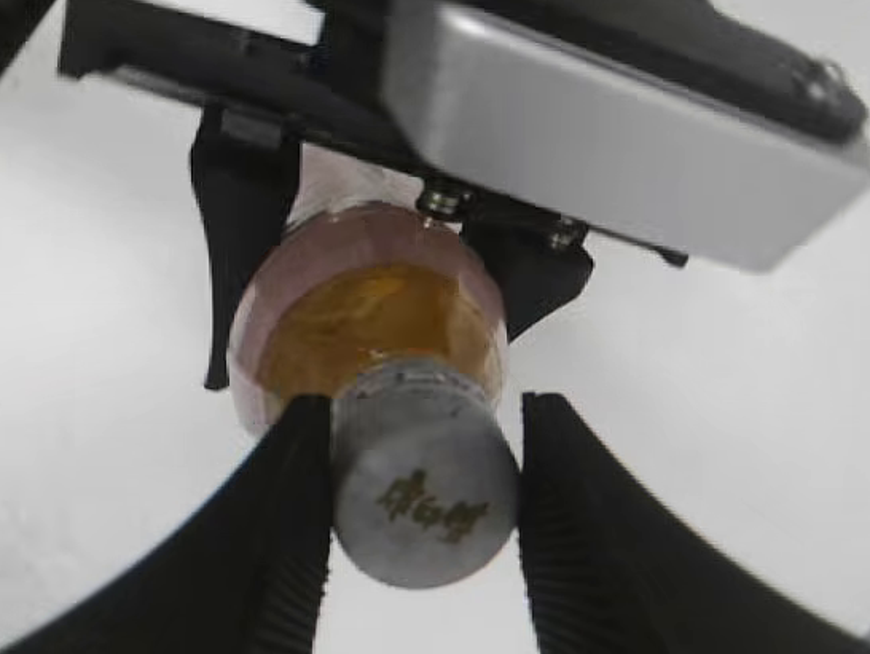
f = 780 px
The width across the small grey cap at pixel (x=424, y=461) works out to 1.0 in.
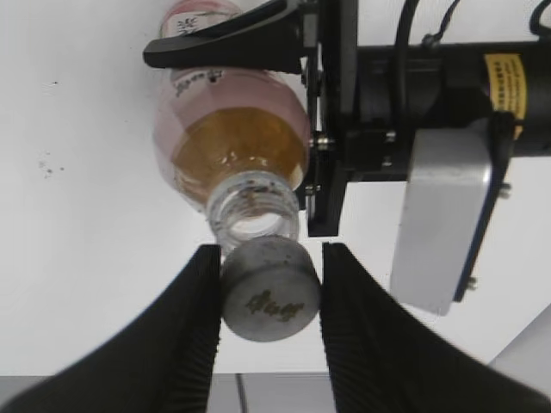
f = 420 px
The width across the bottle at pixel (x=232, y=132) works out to 2.3 in.
